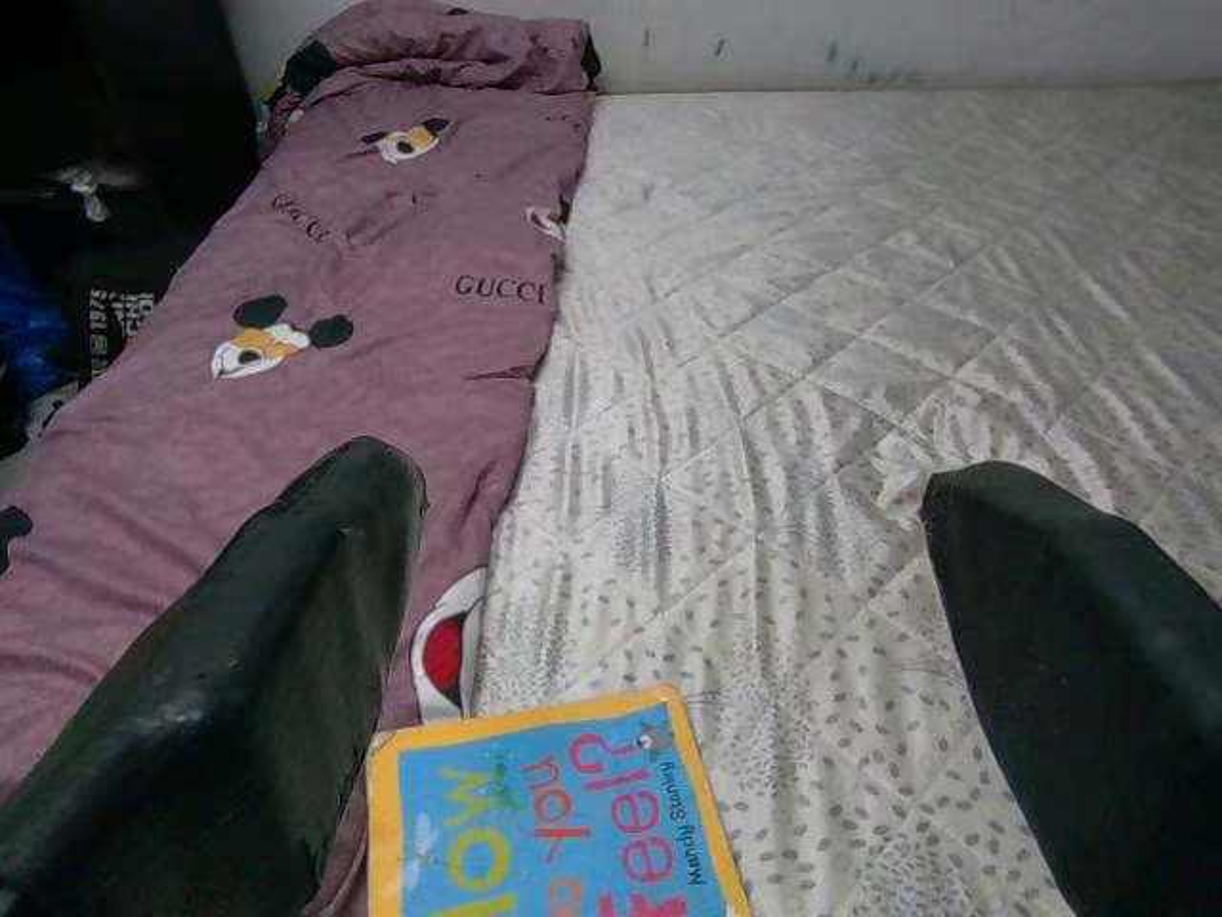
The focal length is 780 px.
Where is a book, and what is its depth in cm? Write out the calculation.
Position in the image: (575, 810)
Endpoints: (369, 801), (713, 801)
Size in the image = 713 - 369 = 344 px
True size: about 19.2 cm
Distance from the camera = focal length * true size / size in the image = 780 * 19.2 / 344 = 43.5 cm
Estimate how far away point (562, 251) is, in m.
0.886
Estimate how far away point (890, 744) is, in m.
0.465
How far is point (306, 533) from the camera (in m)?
0.072
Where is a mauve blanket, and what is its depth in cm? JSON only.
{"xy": [371, 295], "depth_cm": 82.1}
